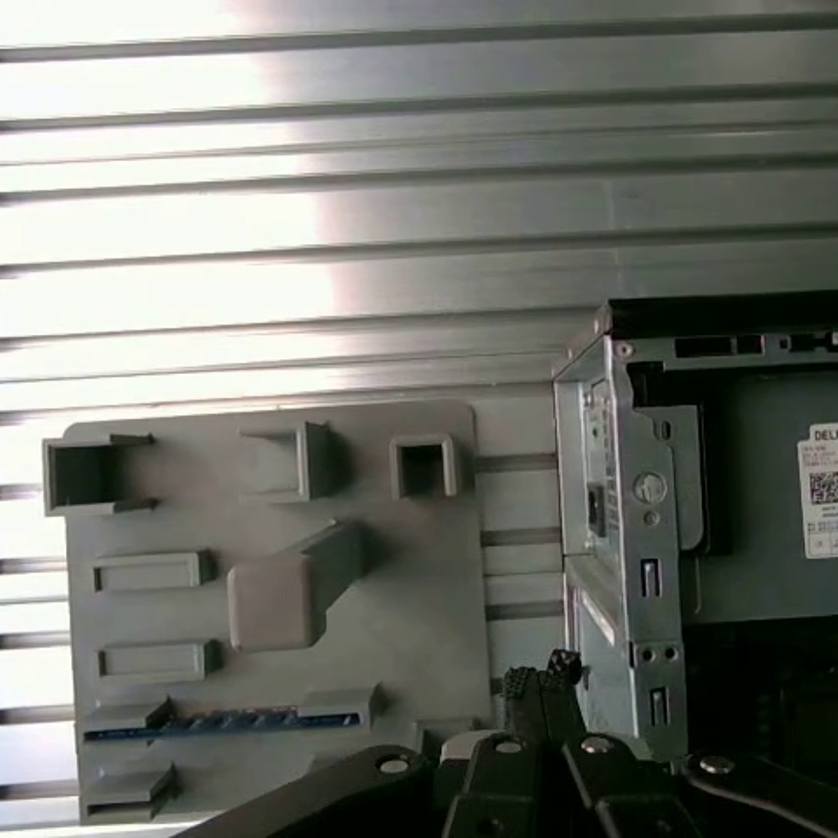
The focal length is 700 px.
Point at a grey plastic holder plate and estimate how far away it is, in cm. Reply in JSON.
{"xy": [405, 627], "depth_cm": 36.6}
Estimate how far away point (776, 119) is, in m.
0.384
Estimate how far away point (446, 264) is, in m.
0.378
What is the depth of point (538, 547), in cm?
37.5
